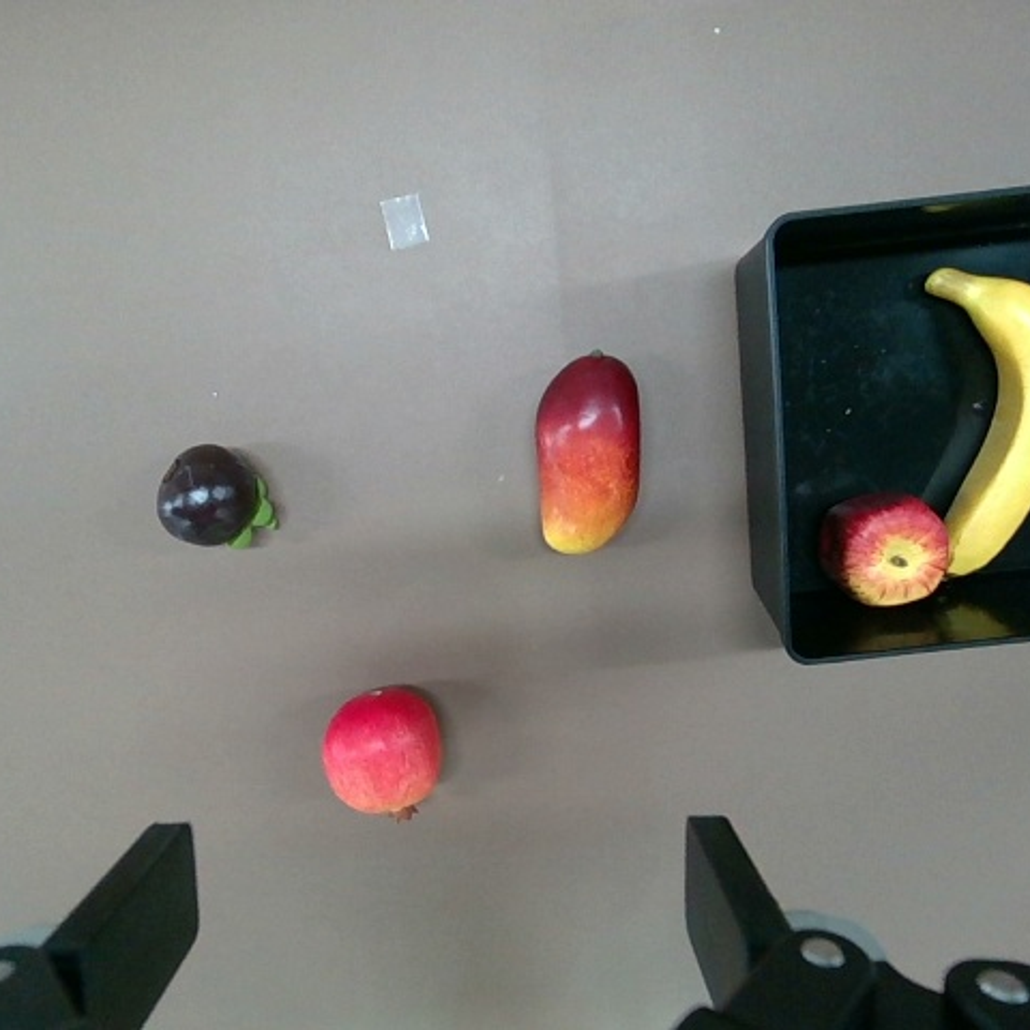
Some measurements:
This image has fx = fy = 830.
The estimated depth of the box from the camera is five hundred twenty-five millimetres.
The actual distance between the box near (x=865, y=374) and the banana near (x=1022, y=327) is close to eighty-eight millimetres.
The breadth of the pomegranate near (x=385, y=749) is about seventy-six millimetres.
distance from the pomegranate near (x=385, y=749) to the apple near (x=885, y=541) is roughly three hundred twenty-five millimetres
